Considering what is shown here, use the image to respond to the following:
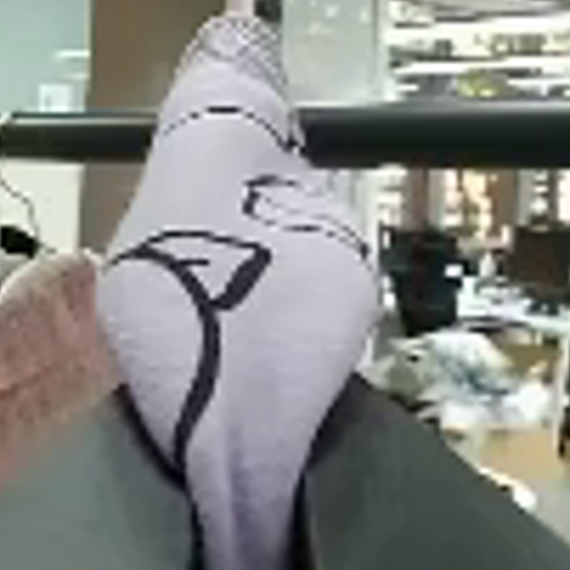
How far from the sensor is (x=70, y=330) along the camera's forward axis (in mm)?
764

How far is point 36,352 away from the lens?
0.743 metres

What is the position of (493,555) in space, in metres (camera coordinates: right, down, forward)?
(0.018, 0.023, 0.111)

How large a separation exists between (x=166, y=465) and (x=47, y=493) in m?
0.012

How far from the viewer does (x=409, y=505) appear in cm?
11.9

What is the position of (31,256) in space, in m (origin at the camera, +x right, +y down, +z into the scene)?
(-0.162, -0.018, 0.817)

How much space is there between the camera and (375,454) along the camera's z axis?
12.9 cm

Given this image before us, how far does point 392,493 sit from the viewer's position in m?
0.121

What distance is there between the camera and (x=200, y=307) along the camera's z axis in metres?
0.118

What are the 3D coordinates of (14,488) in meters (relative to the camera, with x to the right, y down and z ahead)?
(-0.024, 0.018, 0.115)

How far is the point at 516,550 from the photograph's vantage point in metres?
0.112

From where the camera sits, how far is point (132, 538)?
10.9 centimetres

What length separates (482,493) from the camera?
12.3 cm
